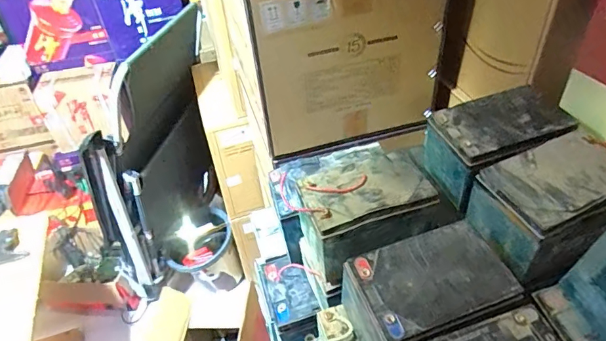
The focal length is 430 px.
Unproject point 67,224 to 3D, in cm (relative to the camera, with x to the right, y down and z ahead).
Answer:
(-92.2, 21.2, 169.5)

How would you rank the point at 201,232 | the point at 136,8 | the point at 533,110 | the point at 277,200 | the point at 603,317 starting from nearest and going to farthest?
the point at 603,317 < the point at 533,110 < the point at 277,200 < the point at 201,232 < the point at 136,8

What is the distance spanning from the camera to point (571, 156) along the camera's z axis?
0.469 metres

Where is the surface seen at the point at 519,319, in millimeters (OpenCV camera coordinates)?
(203, 140, 405)

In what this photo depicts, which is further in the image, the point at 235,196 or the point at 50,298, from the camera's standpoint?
the point at 50,298

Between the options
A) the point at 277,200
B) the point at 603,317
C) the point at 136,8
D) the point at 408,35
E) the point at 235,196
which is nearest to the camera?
the point at 603,317

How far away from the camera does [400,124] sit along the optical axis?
0.838 metres

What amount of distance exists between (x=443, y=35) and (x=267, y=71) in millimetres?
305

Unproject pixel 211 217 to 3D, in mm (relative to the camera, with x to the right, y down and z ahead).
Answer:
(-325, 167, 1535)

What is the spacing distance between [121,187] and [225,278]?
593 millimetres

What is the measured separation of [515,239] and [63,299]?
1.609 m

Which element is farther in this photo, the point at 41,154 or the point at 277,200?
the point at 41,154

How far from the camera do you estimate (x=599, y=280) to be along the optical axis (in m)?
0.380

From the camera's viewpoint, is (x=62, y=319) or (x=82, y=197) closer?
(x=62, y=319)

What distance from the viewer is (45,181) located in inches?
69.80

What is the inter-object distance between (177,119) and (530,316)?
1.188 metres

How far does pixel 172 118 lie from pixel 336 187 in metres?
1.011

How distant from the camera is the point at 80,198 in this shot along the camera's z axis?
176.5cm

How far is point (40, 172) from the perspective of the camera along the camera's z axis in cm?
177.7

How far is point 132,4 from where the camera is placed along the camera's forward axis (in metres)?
1.713

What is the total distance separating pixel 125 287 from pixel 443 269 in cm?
141.9

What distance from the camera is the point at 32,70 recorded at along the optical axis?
69.01 inches

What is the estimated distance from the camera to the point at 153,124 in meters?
1.376
